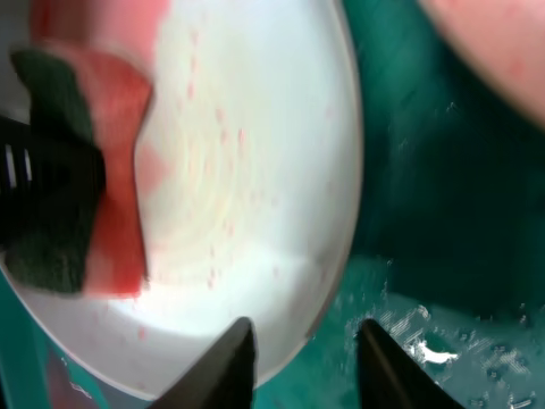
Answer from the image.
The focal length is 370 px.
1. Sideways bump of the sponge at (76, 256) with the gripper: trailing edge is right or left, camera view?
right
2. Turning the camera which way, right or left, would succeed in moving the sponge at (76, 256) toward the centre of the frame?
left
